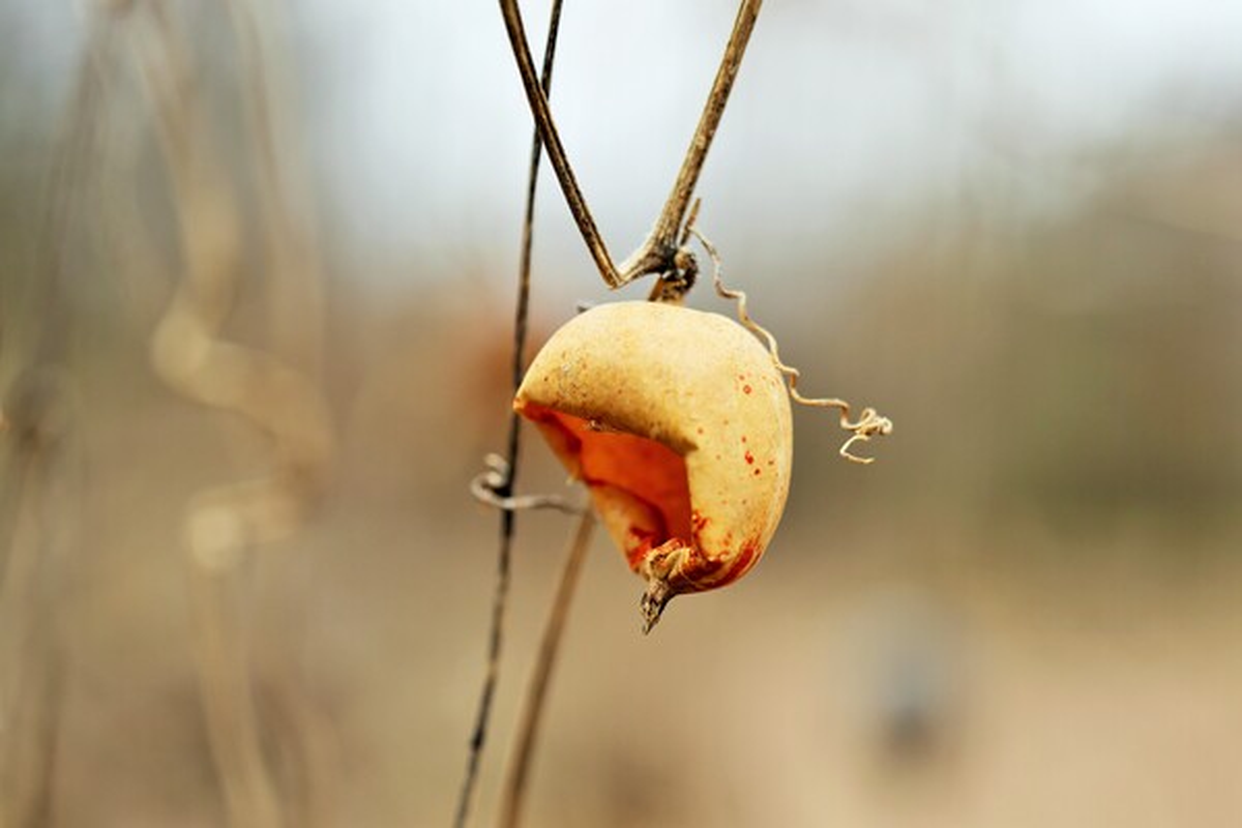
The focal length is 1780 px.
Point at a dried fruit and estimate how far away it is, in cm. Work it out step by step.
Location: (667, 439)
Edges: (597, 307), (746, 572)
Size in pixels = √((746 - 597)² + (572 - 307)²) = 304 px
True size ≈ 4.4 cm
Depth = focal length · true size / size in pixels = 1780 · 4.4 / 304 = 25.8 cm
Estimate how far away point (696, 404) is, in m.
0.254
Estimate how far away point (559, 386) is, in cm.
26.2
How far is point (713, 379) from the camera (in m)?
0.254
